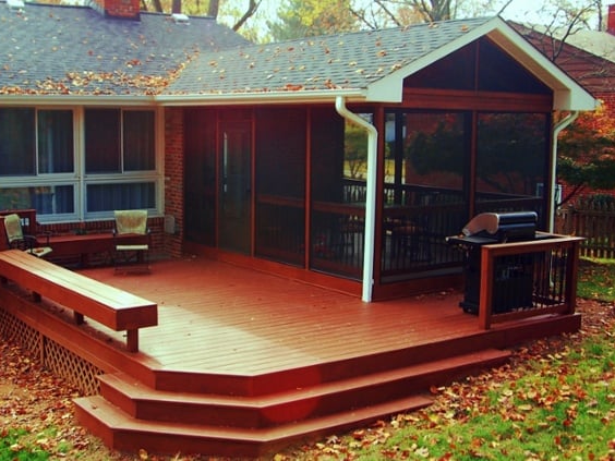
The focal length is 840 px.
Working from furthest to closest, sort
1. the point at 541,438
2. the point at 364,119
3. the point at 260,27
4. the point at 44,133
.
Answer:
the point at 260,27
the point at 44,133
the point at 364,119
the point at 541,438

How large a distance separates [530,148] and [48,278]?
22.4 ft

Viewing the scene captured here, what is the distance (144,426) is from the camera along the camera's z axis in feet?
23.0

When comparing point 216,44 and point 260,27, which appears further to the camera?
point 260,27

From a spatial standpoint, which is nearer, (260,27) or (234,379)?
(234,379)

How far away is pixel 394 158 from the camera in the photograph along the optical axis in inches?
445

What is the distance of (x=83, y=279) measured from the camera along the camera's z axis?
9262 mm

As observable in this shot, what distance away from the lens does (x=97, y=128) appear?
524 inches

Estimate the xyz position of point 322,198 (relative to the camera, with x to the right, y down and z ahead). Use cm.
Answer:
(19, -41, 1090)

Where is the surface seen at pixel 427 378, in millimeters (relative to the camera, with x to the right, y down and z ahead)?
(1147, 1412, 7990)

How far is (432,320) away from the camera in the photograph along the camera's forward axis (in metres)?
9.28

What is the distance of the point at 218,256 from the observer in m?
13.0

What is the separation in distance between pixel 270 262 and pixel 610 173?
253 inches

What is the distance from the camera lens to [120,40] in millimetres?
15442

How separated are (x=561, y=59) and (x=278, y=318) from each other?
52.6ft

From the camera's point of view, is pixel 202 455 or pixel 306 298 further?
pixel 306 298

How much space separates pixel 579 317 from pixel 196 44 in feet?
31.4

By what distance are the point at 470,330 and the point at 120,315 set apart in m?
3.66

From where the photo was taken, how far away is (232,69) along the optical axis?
1276 cm

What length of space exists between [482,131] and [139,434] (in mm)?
6379

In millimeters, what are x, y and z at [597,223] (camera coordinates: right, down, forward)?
(5622, -127, 16326)

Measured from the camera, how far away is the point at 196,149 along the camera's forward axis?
13362mm

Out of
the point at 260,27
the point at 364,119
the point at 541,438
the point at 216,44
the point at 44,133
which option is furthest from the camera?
the point at 260,27
